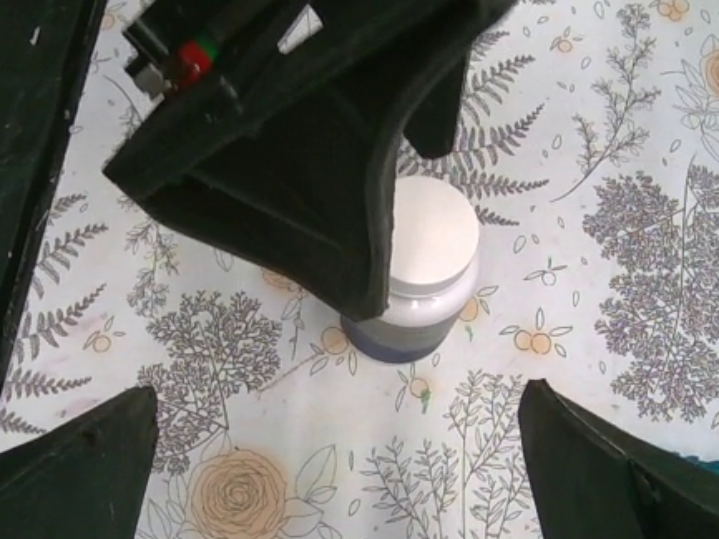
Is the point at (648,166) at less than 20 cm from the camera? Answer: no
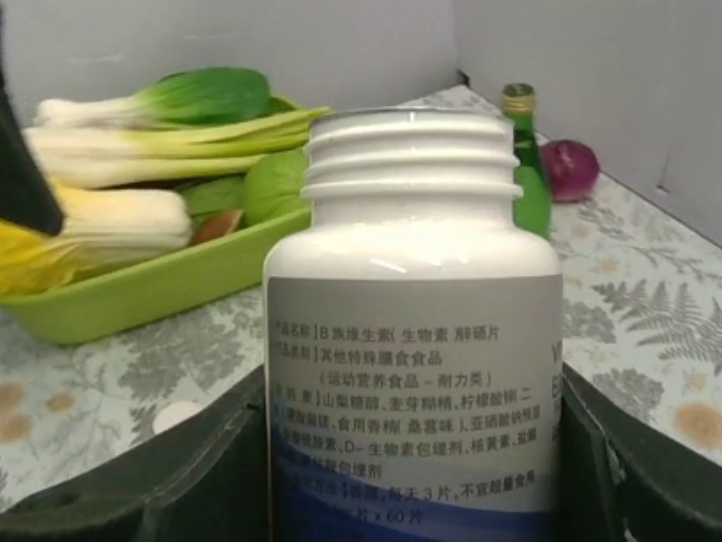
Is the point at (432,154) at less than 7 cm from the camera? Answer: no
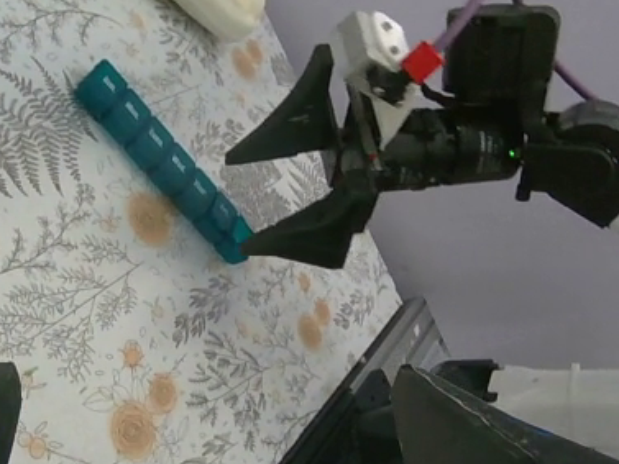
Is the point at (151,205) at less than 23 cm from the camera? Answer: no
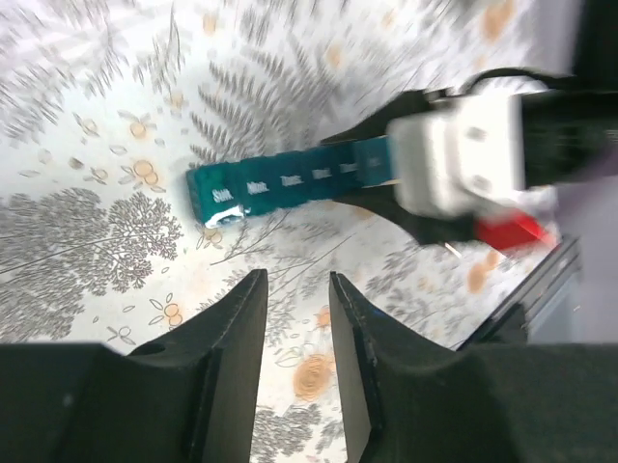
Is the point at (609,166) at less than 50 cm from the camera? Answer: yes
